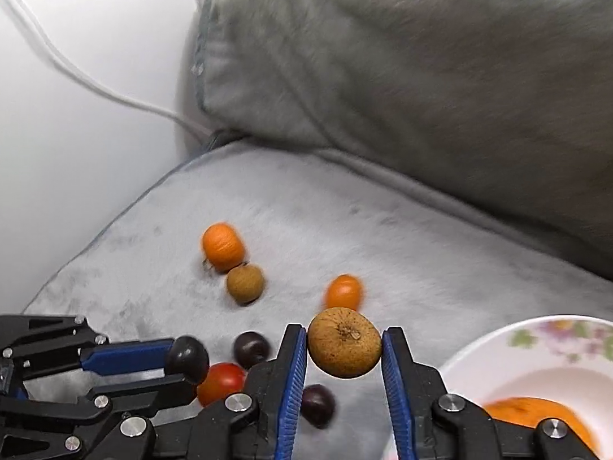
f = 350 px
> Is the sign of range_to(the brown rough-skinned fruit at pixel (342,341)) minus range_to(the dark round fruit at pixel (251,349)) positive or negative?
negative
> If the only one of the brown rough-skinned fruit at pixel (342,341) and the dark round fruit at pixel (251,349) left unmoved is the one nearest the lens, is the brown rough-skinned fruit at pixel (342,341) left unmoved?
yes
